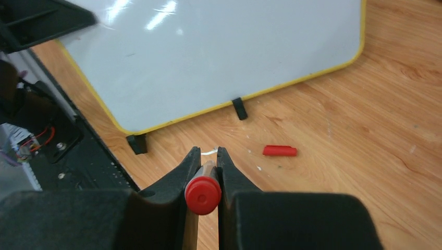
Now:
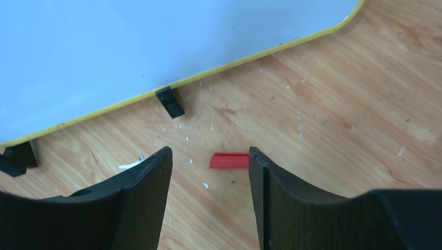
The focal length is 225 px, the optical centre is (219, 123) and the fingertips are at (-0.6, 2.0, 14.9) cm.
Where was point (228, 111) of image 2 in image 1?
[276, 119]
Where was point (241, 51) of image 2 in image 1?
[285, 77]
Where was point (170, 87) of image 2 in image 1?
[241, 98]
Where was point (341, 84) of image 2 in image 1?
[359, 102]
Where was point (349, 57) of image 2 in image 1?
[364, 84]
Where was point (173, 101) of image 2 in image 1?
[242, 107]
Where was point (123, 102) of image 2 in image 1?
[208, 109]
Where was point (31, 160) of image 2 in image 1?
[145, 146]
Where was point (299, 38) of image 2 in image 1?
[324, 70]
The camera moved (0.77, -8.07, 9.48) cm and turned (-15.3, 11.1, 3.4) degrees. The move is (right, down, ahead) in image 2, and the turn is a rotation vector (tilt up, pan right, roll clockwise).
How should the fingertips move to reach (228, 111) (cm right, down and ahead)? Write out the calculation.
In image 1: (276, 119)
Lens distortion: small
Corrected for the turn = (276, 119) rotated by (15.3, -11.1, -3.4) degrees = (230, 56)
Shift in y = 56 − 111 = -55 px
Pixels from centre = 56 − 123 = -67 px
Depth = (focal length × move down − pixels from centre × move ahead) ÷ shift = (225 × (-8.07) − (-67) × 9.48) ÷ (-55) = (-1815.75 − (-635.16)) ÷ (-55) = -1180.59 ÷ (-55) = 21.5 cm
Right of the camera = (x − centre x) × depth ÷ focal length = (228 − 219) × 21.5 ÷ 225 = 0.9 cm
Down from the camera = (y − centre y) × depth ÷ focal length = (111 − 123) × 21.5 ÷ 225 = -1.1 cm
From the fingertips = (right, down, depth) − fingertips = (0.9, -1.1, 21.5) − (-0.6, 2.0, 14.9) = (1.5, -3.1, 6.6) cm
Would closing now pinch that exact spot? no
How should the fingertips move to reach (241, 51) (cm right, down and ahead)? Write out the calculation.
In image 1: (285, 77)
Lens distortion: small
Corrected for the turn = (285, 77) rotated by (15.3, -11.1, -3.4) degrees = (239, 9)
Shift in y = 9 − 51 = -42 px
Pixels from centre = 9 − 123 = -114 px
Depth = (focal length × move down − pixels from centre × move ahead) ÷ shift = (225 × (-8.07) − (-114) × 9.48) ÷ (-42) = (-1815.75 − (-1080.72)) ÷ (-42) = -735.03 ÷ (-42) = 17.5 cm
Right of the camera = (x − centre x) × depth ÷ focal length = (241 − 219) × 17.5 ÷ 225 = 1.7 cm
Down from the camera = (y − centre y) × depth ÷ focal length = (51 − 123) × 17.5 ÷ 225 = -5.6 cm
From the fingertips = (right, down, depth) − fingertips = (1.7, -5.6, 17.5) − (-0.6, 2.0, 14.9) = (2.3, -7.6, 2.6) cm
Would closing now pinch that exact spot? no
